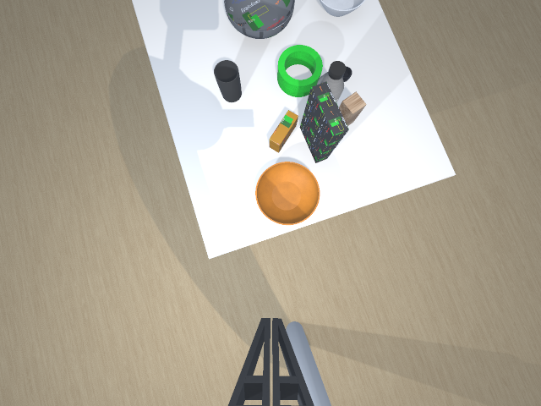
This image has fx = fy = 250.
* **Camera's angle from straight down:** 8°
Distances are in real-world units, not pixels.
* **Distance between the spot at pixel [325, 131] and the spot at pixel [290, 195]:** 17.9 centimetres
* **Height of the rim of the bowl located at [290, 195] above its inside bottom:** 3.9 centimetres
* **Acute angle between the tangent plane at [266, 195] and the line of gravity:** 57°
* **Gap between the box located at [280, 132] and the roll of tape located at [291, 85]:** 6.6 centimetres
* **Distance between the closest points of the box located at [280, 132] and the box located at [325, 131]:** 0.9 centimetres
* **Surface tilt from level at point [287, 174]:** 35°
